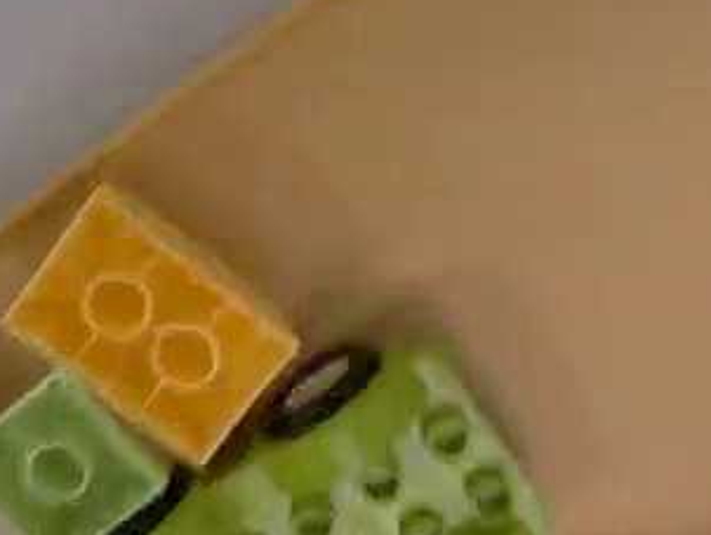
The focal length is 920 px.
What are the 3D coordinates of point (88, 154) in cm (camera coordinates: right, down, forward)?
(-5.3, -2.3, 18.1)

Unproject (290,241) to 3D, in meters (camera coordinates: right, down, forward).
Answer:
(-0.014, -0.005, 0.193)

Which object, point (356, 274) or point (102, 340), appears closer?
point (102, 340)

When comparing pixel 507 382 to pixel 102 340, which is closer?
pixel 102 340

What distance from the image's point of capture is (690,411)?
0.207 metres

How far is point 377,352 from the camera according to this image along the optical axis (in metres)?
0.190

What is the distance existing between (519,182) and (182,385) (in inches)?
3.15

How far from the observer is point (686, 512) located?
0.212m

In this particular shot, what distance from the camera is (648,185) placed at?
7.71 inches

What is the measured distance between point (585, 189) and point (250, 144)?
0.069 metres

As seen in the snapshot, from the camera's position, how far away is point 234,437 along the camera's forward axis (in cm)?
19.0

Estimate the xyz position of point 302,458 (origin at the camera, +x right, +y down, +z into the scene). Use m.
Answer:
(-0.010, 0.037, 0.177)

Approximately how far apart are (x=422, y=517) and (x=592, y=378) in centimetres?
5.1

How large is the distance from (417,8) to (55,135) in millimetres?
78

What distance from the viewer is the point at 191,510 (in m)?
0.180

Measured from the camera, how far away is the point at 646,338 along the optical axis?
0.203m

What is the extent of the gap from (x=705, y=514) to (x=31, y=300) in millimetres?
155

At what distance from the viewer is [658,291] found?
0.201 meters

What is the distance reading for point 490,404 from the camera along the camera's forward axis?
0.204 metres

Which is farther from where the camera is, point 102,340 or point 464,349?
point 464,349

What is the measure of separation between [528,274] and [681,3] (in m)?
0.060
